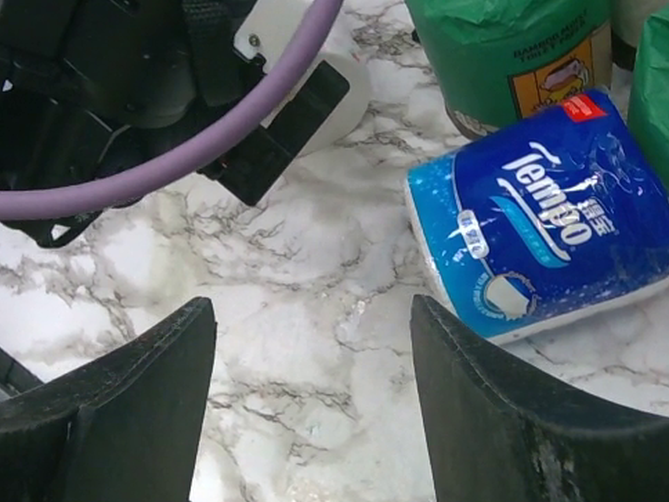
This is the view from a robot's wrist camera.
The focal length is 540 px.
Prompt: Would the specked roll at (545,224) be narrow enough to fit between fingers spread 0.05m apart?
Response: No

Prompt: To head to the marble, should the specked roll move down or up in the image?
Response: Down

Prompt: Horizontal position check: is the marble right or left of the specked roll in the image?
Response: Left

